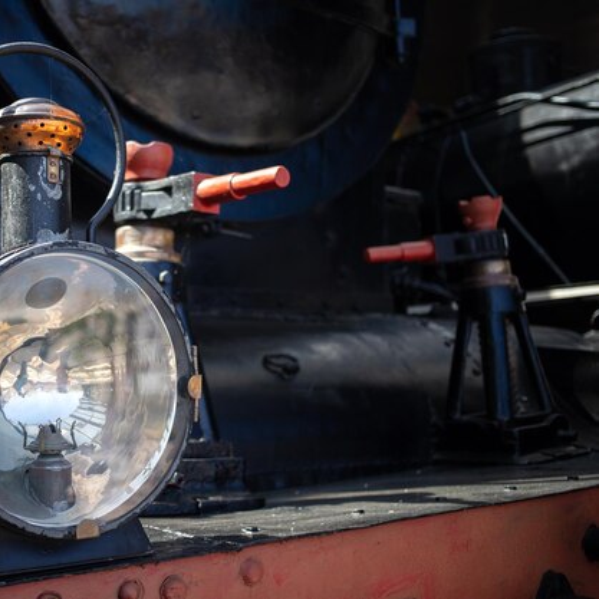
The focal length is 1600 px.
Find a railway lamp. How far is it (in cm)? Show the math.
Position in the image: (38, 367)
Edge pixels: (33, 43), (38, 565)
Apparent size = sqrt((38 - 33)^2 + (565 - 43)^2) = 522 px
Actual size: about 46.7 cm
Distance from the camera = focal length * actual size / apparent size = 1600 * 46.7 / 522 = 143.1 cm
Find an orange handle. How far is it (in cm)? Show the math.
Position in the image: (240, 186)
Edge pixels: (196, 194), (289, 174)
Apparent size = sqrt((289 - 196)^2 + (194 - 174)^2) = 95 px
Actual size: about 10.3 cm
Distance from the camera = focal length * actual size / apparent size = 1600 * 10.3 / 95 = 173.5 cm
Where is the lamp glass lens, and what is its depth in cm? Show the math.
Position in the image: (66, 387)
Edge pixels: (49, 527), (72, 252)
Apparent size = sqrt((72 - 49)^2 + (527 - 252)^2) = 276 px
Actual size: about 25.1 cm
Distance from the camera = focal length * actual size / apparent size = 1600 * 25.1 / 276 = 145.5 cm
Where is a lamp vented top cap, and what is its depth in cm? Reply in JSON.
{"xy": [35, 128], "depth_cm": 145.6}
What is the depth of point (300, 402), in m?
2.241
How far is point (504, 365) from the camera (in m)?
2.304
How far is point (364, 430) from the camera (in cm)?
233.9
